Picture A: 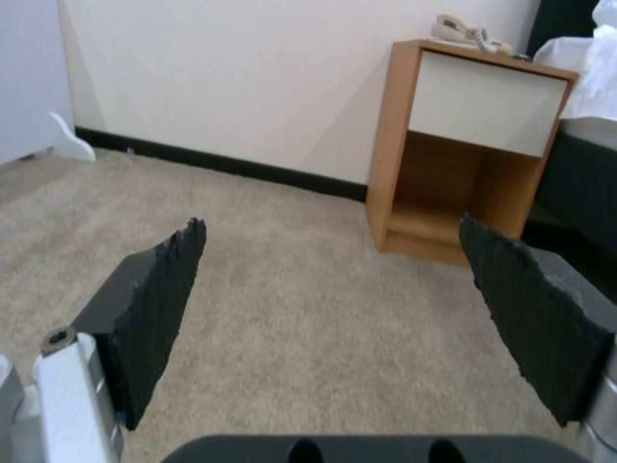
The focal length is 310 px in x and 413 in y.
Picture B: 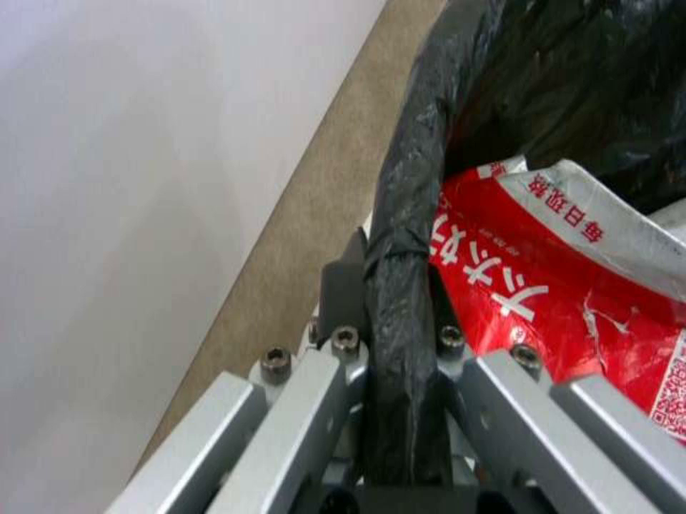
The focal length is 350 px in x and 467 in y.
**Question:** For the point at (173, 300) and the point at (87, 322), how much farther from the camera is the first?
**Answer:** 107 millimetres

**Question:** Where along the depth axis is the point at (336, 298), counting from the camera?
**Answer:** 109 millimetres

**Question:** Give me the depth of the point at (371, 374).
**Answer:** 90 millimetres

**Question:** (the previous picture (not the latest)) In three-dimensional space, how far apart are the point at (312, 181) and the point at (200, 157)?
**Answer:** 428 millimetres

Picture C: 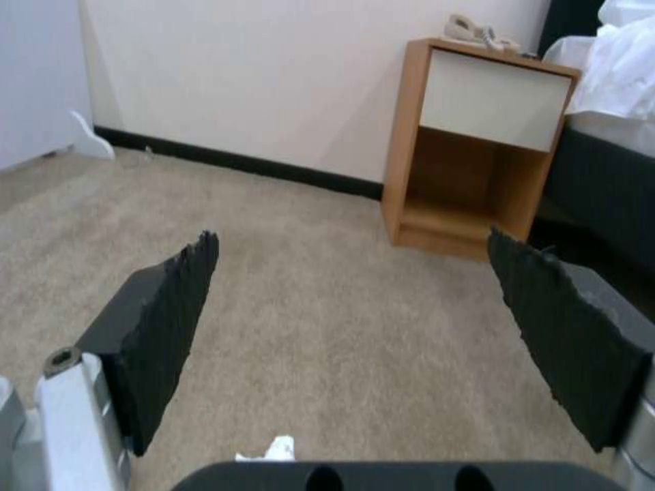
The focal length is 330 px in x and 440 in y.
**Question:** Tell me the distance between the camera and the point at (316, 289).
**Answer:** 778 millimetres

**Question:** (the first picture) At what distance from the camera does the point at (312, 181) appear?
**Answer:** 1197 millimetres

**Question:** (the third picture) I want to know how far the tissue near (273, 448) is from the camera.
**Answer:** 437 millimetres

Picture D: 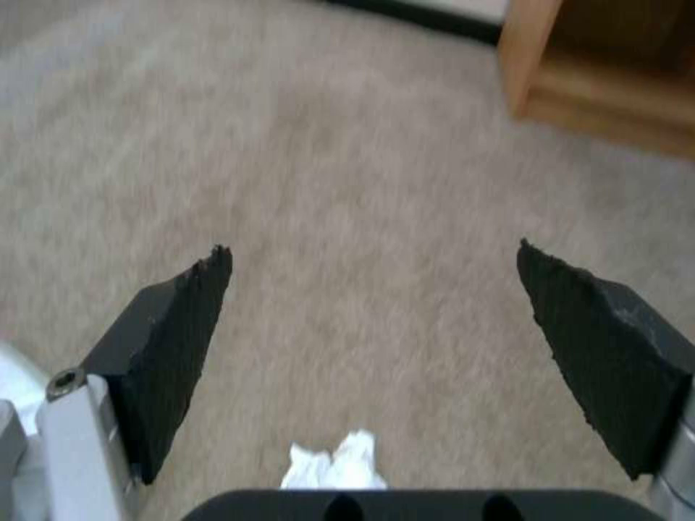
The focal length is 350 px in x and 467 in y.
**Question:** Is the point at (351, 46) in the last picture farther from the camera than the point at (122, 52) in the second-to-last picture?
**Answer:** no

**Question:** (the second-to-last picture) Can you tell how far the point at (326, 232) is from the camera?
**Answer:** 1006 millimetres

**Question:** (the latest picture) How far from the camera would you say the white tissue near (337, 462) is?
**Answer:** 315 millimetres

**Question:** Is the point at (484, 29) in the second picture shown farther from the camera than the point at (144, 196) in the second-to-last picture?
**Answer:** no

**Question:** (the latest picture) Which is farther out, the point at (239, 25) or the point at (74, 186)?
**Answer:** the point at (239, 25)

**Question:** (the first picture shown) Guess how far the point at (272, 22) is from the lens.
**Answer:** 1035 millimetres

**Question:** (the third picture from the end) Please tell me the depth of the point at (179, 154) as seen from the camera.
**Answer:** 336 millimetres

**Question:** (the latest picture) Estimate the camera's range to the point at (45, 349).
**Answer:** 364 millimetres

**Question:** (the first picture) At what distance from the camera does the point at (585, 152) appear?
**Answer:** 761 millimetres

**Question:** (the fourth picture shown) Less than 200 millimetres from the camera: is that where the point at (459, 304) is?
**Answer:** no

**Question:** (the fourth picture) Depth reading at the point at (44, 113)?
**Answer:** 581 millimetres

